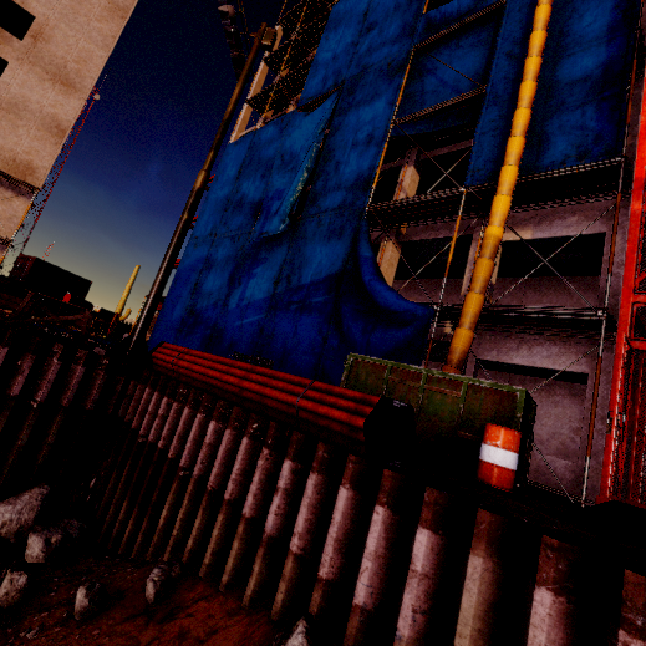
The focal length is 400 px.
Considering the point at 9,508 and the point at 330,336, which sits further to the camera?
the point at 330,336

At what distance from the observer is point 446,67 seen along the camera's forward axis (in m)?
15.6

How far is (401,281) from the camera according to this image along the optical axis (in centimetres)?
2064

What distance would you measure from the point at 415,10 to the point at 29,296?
19647mm

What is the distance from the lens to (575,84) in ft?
35.9

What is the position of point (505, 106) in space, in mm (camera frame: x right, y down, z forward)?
(5787, -6890, 12339)

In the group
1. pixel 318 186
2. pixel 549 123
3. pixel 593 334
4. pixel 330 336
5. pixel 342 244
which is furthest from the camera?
pixel 318 186

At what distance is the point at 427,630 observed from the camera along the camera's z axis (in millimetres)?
3632

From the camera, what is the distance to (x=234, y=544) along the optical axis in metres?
5.40

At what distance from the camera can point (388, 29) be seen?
18.5 meters

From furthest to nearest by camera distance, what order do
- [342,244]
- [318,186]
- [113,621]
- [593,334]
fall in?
[318,186] → [342,244] → [593,334] → [113,621]

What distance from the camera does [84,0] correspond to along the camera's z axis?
27.8 metres

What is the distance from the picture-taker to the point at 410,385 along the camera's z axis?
828 centimetres

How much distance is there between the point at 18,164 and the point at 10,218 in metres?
3.74

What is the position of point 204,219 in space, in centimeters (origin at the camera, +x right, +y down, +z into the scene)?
(-800, -702, 2622)

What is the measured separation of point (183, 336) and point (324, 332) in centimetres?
1106

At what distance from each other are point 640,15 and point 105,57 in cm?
3387

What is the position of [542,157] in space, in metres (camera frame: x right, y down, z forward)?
(6.07, -4.62, 10.94)

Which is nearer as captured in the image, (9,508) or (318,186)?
(9,508)

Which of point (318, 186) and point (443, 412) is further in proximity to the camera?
point (318, 186)

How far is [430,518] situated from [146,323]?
8.97 m

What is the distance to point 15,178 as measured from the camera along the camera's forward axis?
25104mm

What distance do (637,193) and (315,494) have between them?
854 cm
